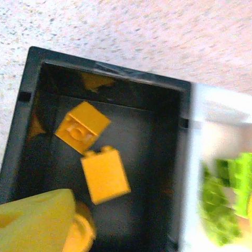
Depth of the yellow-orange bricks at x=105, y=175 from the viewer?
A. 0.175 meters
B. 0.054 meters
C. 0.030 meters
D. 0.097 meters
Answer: A
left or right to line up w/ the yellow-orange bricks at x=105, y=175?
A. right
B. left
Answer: B
